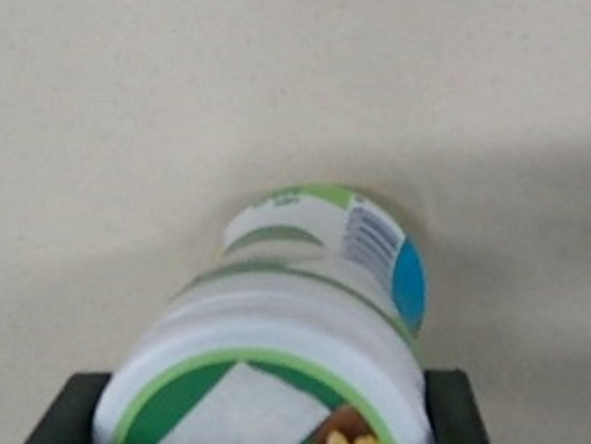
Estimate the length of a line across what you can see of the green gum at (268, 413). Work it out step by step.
Real size ≈ 5.0 cm
Endpoints: (94, 413), (426, 413)
Apparent size = 426 - 94 = 332 px
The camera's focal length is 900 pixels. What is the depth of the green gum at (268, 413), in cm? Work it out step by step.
Distance from the camera = focal length × real size / apparent size = 900 × 5.0 / 332 = 13.6 cm
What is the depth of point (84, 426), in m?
0.130
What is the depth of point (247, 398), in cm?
13.2
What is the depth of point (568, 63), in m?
0.214
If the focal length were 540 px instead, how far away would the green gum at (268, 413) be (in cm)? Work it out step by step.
Distance from the camera = focal length × real size / apparent size = 540 × 5.0 / 332 = 8.1 cm
